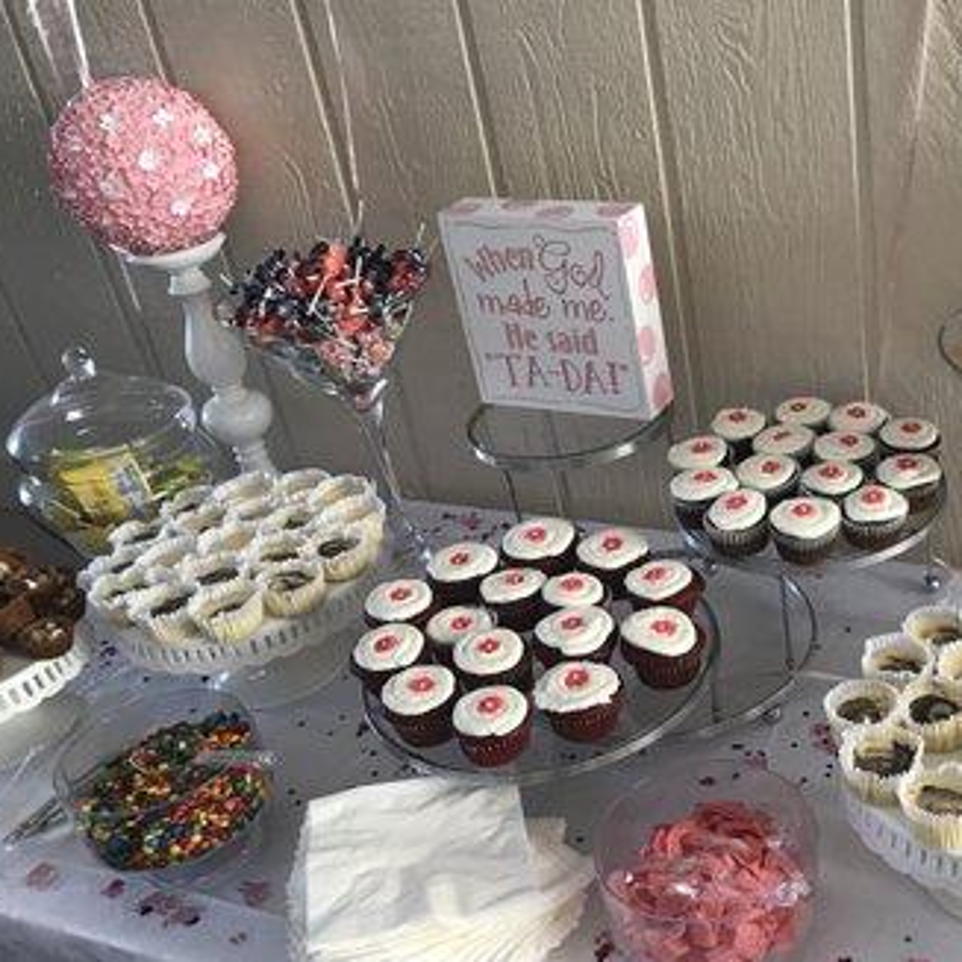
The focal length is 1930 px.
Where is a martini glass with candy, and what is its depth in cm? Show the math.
Position in the image: (339, 336)
Edges: (307, 251), (422, 557)
Span in pixels = sqrt((422 - 307)**2 + (557 - 251)**2) = 327 px
Real span ~ 30.4 cm
Distance from the camera = focal length * real span / span in pixels = 1930 * 30.4 / 327 = 179.4 cm
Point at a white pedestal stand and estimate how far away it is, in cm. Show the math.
Position in the image: (216, 357)
Edges: (177, 254), (260, 469)
Span in pixels = sqrt((260 - 177)**2 + (469 - 254)**2) = 230 px
Real span ~ 24.0 cm
Distance from the camera = focal length * real span / span in pixels = 1930 * 24.0 / 230 = 201.4 cm
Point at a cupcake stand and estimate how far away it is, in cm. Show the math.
Position in the image: (725, 581)
Edges: (501, 407), (792, 686)
Span in pixels = sqrt((792 - 501)**2 + (686 - 407)**2) = 403 px
Real span ~ 40.3 cm
Distance from the camera = focal length * real span / span in pixels = 1930 * 40.3 / 403 = 193.0 cm
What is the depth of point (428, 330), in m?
2.029
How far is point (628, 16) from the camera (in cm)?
173.2
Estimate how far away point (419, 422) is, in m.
2.120
